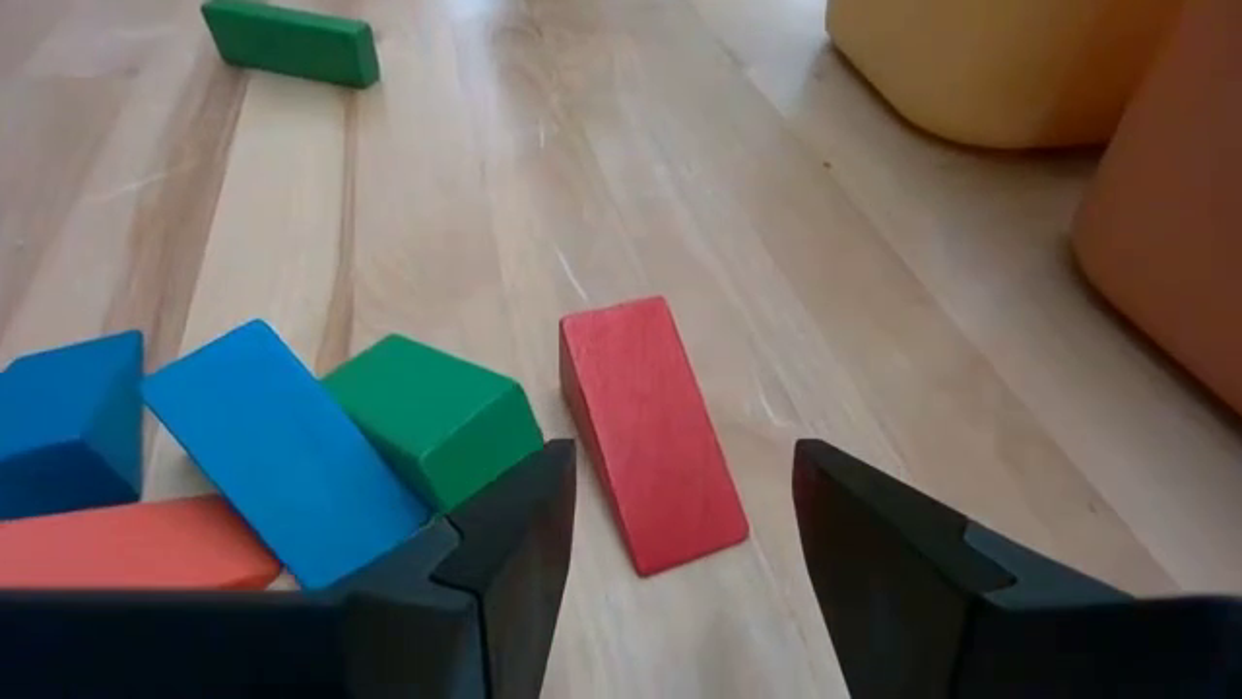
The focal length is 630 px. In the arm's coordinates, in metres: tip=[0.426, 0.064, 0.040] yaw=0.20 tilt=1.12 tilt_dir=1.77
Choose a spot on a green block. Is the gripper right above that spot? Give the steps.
Green block: at (437, 420)
Going straight down, the gripper lands at: (675, 574)
Gap right in the picture ≈ -0.053 m
Gap up in the picture ≈ 0.025 m
Picture right, in the arm's axes = (cos(yaw), sin(yaw)) = (cos(0.20), sin(0.20)) = (0.980, 0.199)
Picture up, in the arm's axes = (-sin(yaw), cos(yaw)) = (-0.199, 0.980)
Move = gap right · picture right + gap up · picture up = -0.053 · (0.980, 0.199) + 0.025 · (-0.199, 0.980) = (-0.057, 0.014) m
New position = tip + move = (0.426, 0.064) + (-0.057, 0.014) = (0.369, 0.078) m
Length of the move = √((-0.057)² + 0.014²) = 0.059 m
Lined up (within 0.02 m)? 0.059 ≥ 0.02, so no
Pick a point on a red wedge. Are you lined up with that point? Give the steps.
Red wedge: at (651, 432)
Going straight down, the gripper lands at: (675, 574)
Gap right in the picture ≈ -0.005 m
Gap up in the picture ≈ 0.030 m
Picture right, in the arm's axes = (cos(yaw), sin(yaw)) = (cos(0.20), sin(0.20)) = (0.980, 0.199)
Picture up, in the arm's axes = (-sin(yaw), cos(yaw)) = (-0.199, 0.980)
Move = gap right · picture right + gap up · picture up = -0.005 · (0.980, 0.199) + 0.030 · (-0.199, 0.980) = (-0.011, 0.028) m
New position = tip + move = (0.426, 0.064) + (-0.011, 0.028) = (0.415, 0.092) m
Length of the move = √((-0.011)² + 0.028²) = 0.030 m
Lined up (within 0.02 m)? 0.030 ≥ 0.02, so no
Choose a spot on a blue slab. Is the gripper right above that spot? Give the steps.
Blue slab: at (282, 447)
Going straight down, the gripper lands at: (675, 574)
Gap right in the picture ≈ -0.088 m
Gap up in the picture ≈ 0.020 m
Picture right, in the arm's axes = (cos(yaw), sin(yaw)) = (cos(0.20), sin(0.20)) = (0.980, 0.199)
Picture up, in the arm's axes = (-sin(yaw), cos(yaw)) = (-0.199, 0.980)
Move = gap right · picture right + gap up · picture up = -0.088 · (0.980, 0.199) + 0.020 · (-0.199, 0.980) = (-0.090, 0.002) m
New position = tip + move = (0.426, 0.064) + (-0.090, 0.002) = (0.336, 0.066) m
Length of the move = √((-0.090)² + 0.002²) = 0.090 m
Lined up (within 0.02 m)? 0.090 ≥ 0.02, so no
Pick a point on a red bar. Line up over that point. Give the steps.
Red bar: at (127, 544)
Going straight down, the gripper lands at: (675, 574)
Gap right in the picture ≈ -0.107 m
Gap up in the picture ≈ -0.006 m, after correcting for the viewing angle (in raw pixels, the point is above the landing spot)
Picture right, in the arm's axes = (cos(yaw), sin(yaw)) = (cos(0.20), sin(0.20)) = (0.980, 0.199)
Picture up, in the arm's axes = (-sin(yaw), cos(yaw)) = (-0.199, 0.980)
Move = gap right · picture right + gap up · picture up = -0.107 · (0.980, 0.199) + (-0.006) · (-0.199, 0.980) = (-0.104, -0.027) m
New position = tip + move = (0.426, 0.064) + (-0.104, -0.027) = (0.322, 0.037) m
Length of the move = √((-0.104)² + (-0.027)²) = 0.107 m
Lined up to begin with (within 0.02 m)? 0.107 ≥ 0.02, so no
